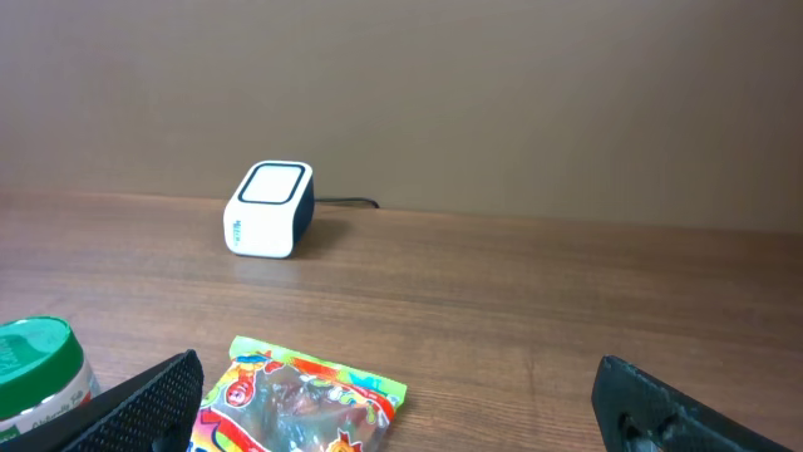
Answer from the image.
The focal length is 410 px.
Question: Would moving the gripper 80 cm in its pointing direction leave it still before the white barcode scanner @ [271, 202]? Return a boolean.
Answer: False

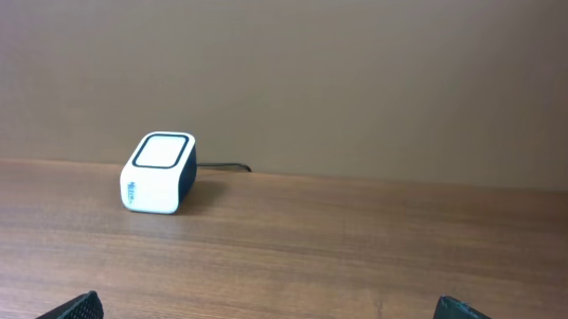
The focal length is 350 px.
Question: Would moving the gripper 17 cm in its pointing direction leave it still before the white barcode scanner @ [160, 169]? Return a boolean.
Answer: True

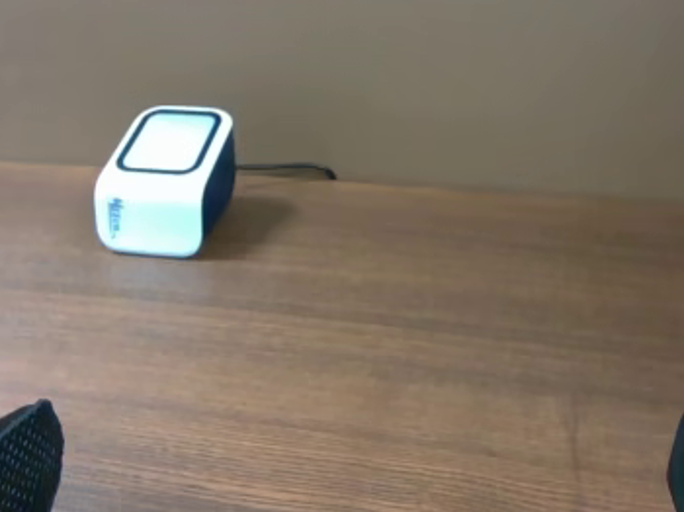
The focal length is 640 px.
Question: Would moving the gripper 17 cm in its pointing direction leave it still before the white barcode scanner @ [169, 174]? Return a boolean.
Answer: True

